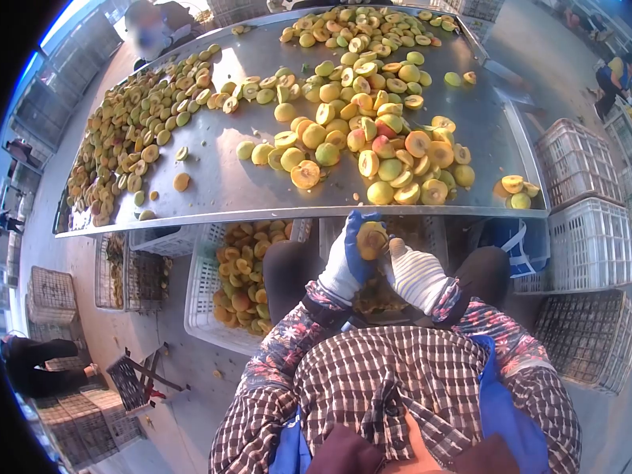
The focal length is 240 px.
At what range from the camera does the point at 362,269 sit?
0.396 meters

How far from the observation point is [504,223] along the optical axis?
0.622m

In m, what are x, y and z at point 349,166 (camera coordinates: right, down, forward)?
(0.081, -0.174, 0.580)

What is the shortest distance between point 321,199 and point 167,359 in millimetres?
1135

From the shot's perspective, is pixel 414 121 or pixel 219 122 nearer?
pixel 414 121

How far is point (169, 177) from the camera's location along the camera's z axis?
2.247 ft

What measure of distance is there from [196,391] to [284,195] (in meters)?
1.061

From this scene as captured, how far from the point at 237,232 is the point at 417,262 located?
70.3 centimetres

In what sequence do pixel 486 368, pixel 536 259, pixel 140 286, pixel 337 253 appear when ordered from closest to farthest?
pixel 486 368
pixel 337 253
pixel 536 259
pixel 140 286

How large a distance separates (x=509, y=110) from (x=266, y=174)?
2.621 ft

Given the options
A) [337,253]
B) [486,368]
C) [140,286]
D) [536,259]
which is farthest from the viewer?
[140,286]

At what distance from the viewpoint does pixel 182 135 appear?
72.9 centimetres

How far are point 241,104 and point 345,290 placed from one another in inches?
27.62

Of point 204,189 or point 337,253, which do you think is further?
point 204,189

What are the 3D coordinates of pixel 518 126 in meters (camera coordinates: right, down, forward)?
(0.611, -0.359, 0.497)

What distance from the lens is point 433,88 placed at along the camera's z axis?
24.40 inches

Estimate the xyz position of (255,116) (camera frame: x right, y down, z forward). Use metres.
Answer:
(-0.202, -0.379, 0.688)

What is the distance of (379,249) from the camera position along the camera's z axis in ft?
1.328

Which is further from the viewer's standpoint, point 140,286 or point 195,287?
point 140,286

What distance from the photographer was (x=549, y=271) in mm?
556

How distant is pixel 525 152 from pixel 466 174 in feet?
0.860

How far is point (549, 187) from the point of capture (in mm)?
541

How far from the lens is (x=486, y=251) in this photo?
42.1 cm
